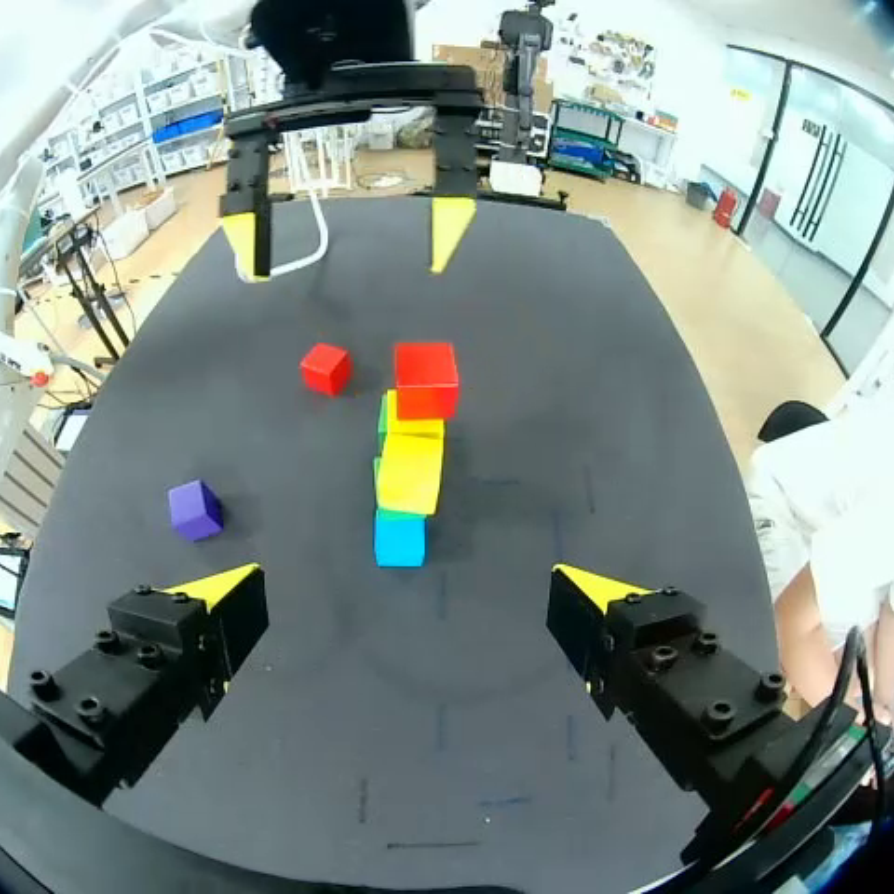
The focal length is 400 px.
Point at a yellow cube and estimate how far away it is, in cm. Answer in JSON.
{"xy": [412, 460], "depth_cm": 19.7}
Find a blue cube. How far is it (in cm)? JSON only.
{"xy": [399, 535], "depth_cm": 23.4}
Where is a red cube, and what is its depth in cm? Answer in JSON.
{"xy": [429, 377], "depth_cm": 19.1}
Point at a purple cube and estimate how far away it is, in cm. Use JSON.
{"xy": [196, 516], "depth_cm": 23.2}
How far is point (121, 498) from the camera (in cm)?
26.6
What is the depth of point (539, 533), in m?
0.268
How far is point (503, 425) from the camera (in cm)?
32.1
